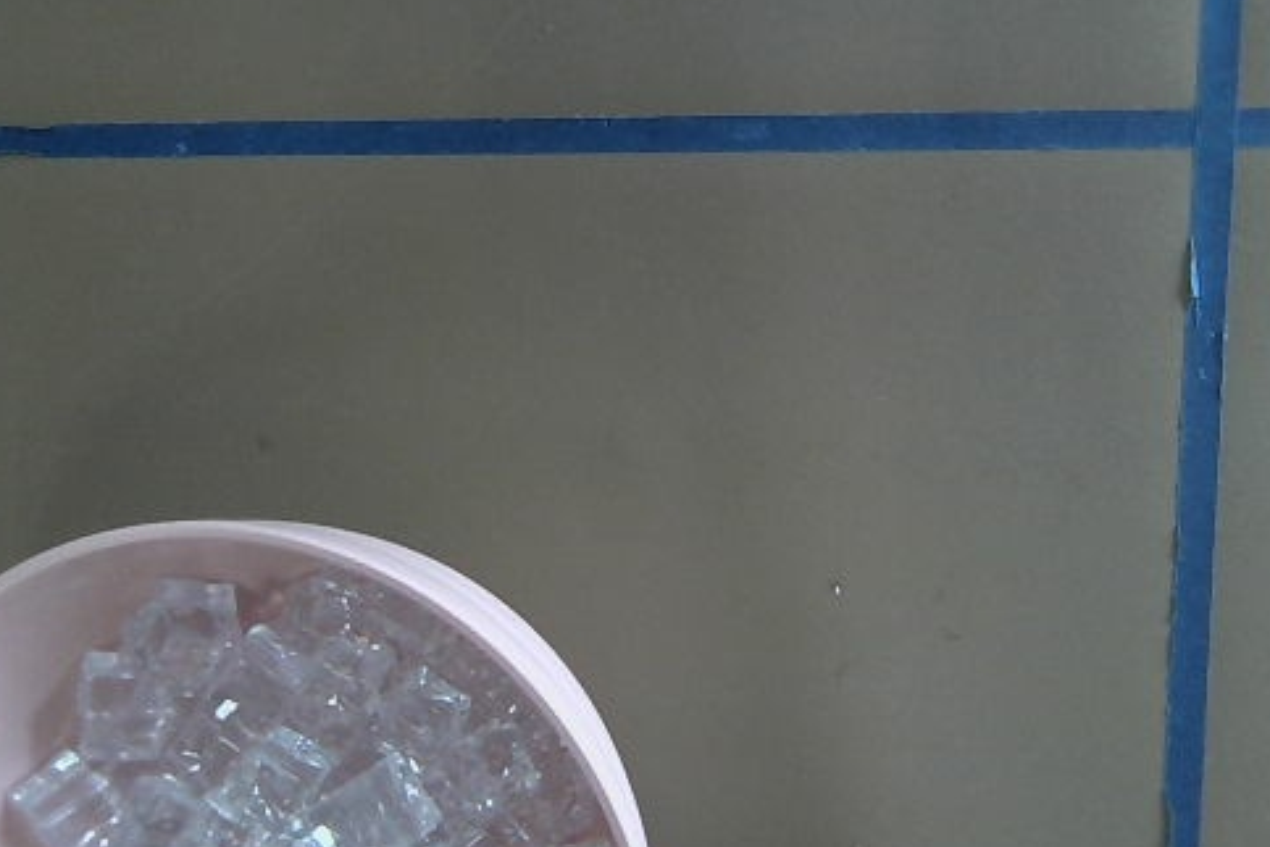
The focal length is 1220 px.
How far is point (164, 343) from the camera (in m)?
0.369
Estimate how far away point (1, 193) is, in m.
0.373
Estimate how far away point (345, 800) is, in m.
0.317
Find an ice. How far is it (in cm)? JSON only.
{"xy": [69, 806], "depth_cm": 33.4}
